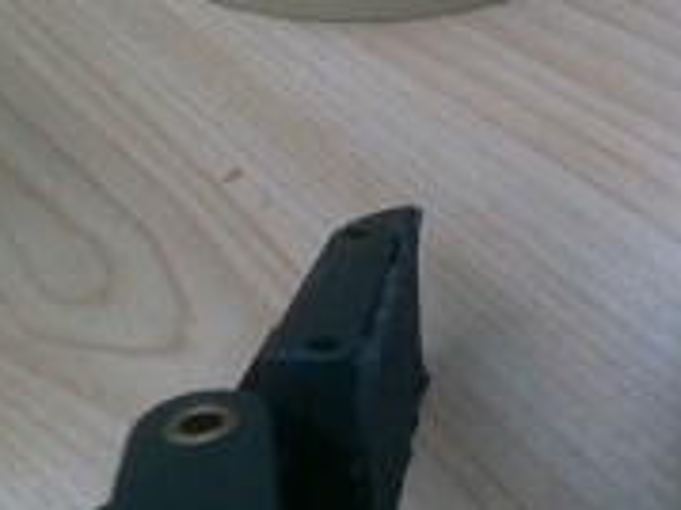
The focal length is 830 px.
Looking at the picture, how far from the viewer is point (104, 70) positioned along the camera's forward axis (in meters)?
0.148

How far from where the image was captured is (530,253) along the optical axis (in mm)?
116

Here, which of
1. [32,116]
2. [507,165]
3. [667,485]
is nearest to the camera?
[667,485]

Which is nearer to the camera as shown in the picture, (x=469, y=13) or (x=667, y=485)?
(x=667, y=485)

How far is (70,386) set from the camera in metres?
0.120

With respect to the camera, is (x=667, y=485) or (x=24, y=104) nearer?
(x=667, y=485)

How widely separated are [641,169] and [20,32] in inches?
4.27

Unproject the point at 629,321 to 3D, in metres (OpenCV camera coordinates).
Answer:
(0.039, 0.009, 0.108)

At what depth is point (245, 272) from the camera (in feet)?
0.405

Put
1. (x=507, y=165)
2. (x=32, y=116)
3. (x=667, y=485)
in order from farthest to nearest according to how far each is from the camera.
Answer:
1. (x=32, y=116)
2. (x=507, y=165)
3. (x=667, y=485)

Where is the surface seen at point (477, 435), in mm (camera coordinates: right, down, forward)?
(18, 23, 105)

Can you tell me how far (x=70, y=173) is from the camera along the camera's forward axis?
5.42 inches

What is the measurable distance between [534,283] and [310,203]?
0.118 ft

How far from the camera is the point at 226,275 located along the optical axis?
0.123 metres

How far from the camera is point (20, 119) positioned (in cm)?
14.5

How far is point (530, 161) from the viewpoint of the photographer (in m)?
0.124

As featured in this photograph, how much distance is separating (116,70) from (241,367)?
0.198 ft

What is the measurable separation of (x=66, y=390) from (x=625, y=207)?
8.1 centimetres

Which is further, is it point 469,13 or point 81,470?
point 469,13

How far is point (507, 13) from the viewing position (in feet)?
0.456

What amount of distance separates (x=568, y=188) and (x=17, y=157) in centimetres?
8.6

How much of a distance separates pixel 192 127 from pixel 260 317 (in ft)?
0.121

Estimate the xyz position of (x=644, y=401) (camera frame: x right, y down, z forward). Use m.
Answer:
(0.039, 0.019, 0.103)
